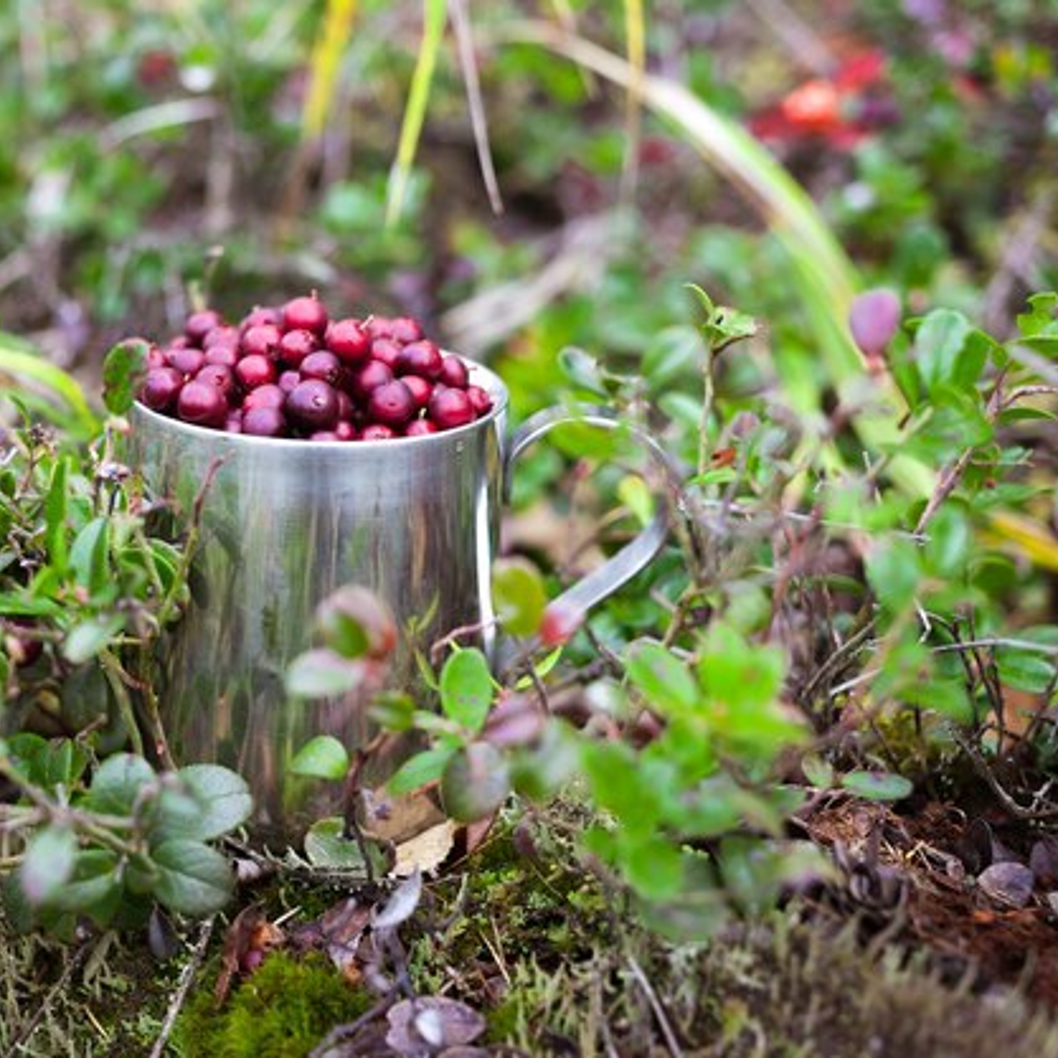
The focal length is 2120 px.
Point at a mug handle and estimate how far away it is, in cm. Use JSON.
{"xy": [640, 541], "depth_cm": 46.6}
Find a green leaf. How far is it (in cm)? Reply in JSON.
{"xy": [6, 605], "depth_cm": 41.0}
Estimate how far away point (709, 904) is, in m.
0.387
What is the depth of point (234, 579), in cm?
43.8
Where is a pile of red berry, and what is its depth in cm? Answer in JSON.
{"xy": [310, 376], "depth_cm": 44.3}
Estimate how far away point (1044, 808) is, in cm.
44.5
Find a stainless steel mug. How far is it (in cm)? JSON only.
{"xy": [310, 556], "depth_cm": 43.3}
